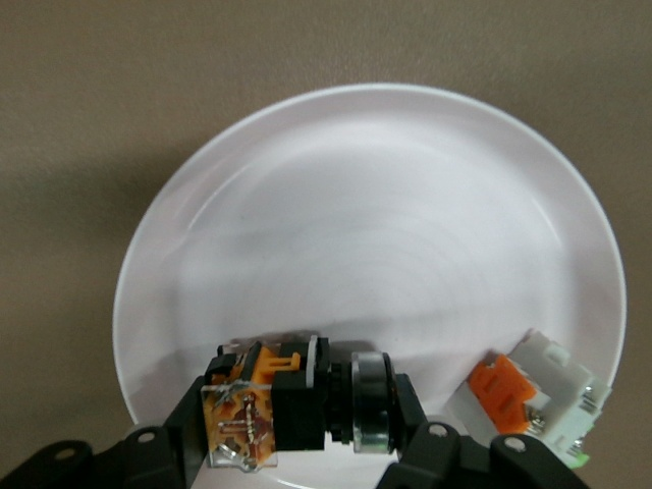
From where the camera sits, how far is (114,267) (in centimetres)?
14.7

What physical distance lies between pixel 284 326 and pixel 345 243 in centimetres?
4.0

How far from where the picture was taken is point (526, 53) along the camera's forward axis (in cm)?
13.5

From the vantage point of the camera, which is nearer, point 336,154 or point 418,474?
point 418,474

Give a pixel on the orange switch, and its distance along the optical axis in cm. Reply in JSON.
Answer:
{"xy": [295, 401], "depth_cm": 12.5}

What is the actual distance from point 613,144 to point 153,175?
0.552 ft

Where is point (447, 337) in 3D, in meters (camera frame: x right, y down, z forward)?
(0.048, 0.037, 0.157)

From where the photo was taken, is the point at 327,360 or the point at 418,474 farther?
the point at 327,360

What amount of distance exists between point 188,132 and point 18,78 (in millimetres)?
57

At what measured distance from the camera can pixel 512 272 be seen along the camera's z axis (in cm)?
15.0

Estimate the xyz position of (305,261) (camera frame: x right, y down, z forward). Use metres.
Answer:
(-0.009, 0.006, 0.146)

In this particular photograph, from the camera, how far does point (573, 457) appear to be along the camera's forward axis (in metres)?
0.128

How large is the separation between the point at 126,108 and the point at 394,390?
13.4cm

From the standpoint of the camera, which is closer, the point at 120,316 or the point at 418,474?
the point at 418,474

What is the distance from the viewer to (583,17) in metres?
0.133

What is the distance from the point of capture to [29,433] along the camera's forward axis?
0.534ft

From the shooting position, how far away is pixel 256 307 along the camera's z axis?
15.0 cm

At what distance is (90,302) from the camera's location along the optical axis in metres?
0.150
